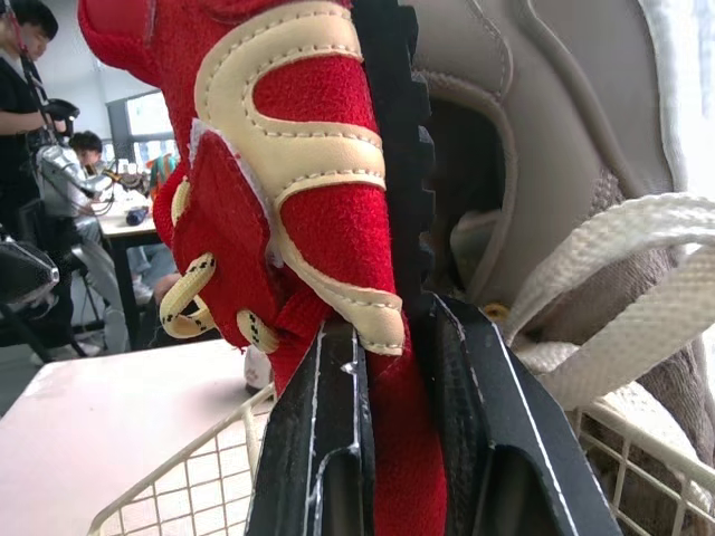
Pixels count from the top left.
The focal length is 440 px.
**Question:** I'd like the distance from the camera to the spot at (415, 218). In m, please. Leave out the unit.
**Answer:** 0.081

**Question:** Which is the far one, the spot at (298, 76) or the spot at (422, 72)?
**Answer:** spot at (422, 72)

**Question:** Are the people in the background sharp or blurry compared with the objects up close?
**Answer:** Blurry

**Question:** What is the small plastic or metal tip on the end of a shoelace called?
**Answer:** An aglet

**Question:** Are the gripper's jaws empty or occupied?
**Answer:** Occupied

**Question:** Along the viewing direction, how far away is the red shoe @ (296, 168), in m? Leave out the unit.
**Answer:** 0.073

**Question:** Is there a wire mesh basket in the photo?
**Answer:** Yes, a pale wire one

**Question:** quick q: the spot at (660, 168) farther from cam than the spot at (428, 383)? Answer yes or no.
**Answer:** Yes.

